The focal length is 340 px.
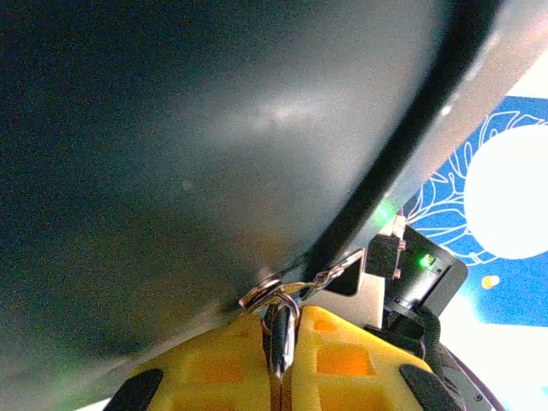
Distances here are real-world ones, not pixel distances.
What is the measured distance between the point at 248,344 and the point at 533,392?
2.930 ft

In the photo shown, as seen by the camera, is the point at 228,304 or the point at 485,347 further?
the point at 485,347

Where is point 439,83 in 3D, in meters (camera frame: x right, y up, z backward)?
(0.025, 0.018, -0.051)

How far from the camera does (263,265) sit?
0.076 metres

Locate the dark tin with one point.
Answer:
(197,154)

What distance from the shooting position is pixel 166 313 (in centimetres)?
6.8

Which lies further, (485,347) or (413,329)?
(485,347)

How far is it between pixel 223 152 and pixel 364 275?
160 millimetres

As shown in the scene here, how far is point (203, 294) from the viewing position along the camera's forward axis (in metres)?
0.071

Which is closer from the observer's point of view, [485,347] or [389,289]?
[389,289]

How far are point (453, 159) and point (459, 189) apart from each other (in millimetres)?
56

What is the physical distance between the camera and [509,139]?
580mm

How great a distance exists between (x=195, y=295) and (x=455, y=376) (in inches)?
10.33

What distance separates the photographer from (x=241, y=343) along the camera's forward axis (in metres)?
0.073

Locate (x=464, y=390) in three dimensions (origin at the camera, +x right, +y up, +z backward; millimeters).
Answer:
(143, -141, -252)

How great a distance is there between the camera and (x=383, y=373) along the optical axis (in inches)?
2.39

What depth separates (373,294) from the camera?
0.186 meters

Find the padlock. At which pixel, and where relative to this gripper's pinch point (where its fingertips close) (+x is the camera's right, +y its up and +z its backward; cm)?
(280,336), offset (-0.1, 0.9, 2.7)

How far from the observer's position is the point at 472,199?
1.966 ft
